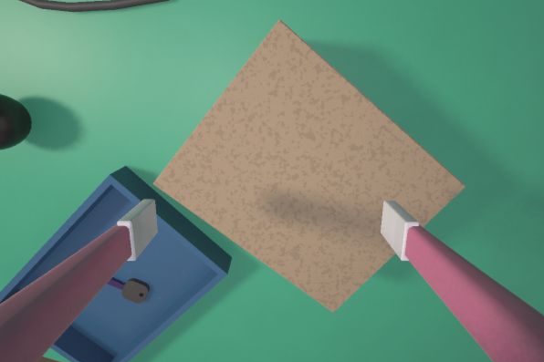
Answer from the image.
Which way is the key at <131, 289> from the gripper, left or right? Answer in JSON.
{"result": "left"}
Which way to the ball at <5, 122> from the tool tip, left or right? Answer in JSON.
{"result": "left"}
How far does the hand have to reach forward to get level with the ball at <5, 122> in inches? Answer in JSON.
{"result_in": 2.6}
